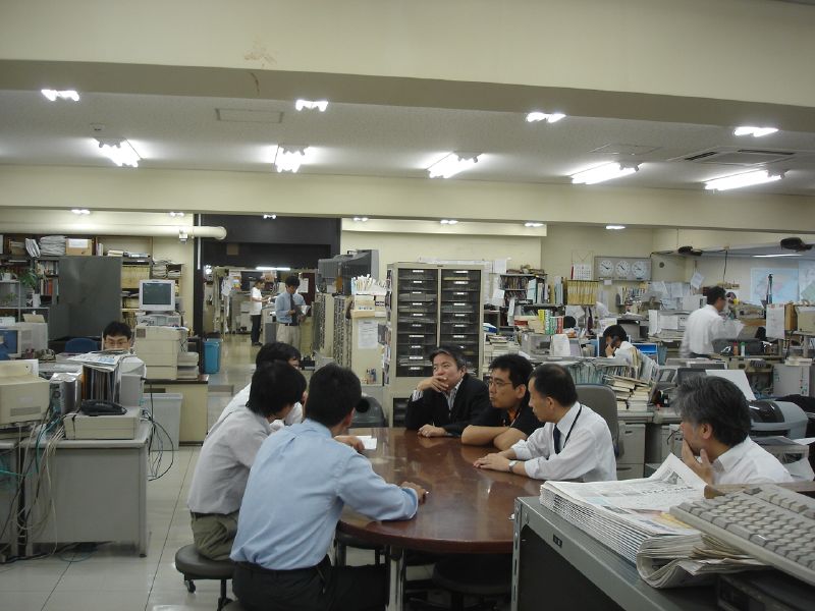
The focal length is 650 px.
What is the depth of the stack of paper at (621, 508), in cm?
121.7
